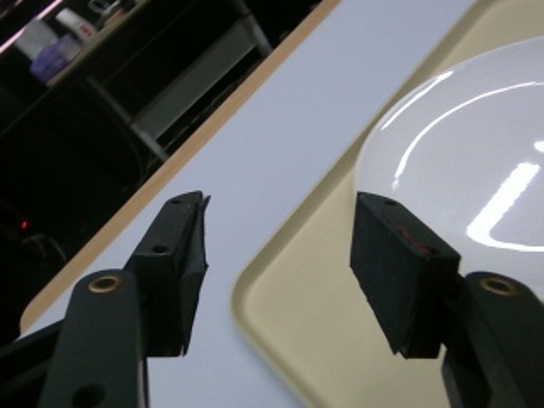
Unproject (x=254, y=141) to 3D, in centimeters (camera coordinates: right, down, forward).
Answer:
(-2.1, -7.0, 41.7)

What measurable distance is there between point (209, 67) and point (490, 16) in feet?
5.166

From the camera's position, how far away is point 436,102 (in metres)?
0.289

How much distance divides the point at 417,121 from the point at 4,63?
4.948 feet

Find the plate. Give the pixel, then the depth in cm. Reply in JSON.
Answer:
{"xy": [497, 170], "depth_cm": 24.2}

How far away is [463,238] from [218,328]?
0.175 m

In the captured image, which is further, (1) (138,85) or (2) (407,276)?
(1) (138,85)

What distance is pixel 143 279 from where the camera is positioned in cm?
7.3

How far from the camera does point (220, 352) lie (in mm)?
259

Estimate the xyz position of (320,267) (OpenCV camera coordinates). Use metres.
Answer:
(0.033, 0.045, 0.262)

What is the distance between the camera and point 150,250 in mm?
74

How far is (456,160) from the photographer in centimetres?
26.1

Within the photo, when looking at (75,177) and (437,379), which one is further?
(75,177)

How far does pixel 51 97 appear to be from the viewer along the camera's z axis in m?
0.989

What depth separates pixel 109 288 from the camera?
0.067m

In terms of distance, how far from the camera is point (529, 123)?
0.250 m

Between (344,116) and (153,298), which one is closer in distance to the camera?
(153,298)

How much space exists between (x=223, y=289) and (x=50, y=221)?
5.677 ft
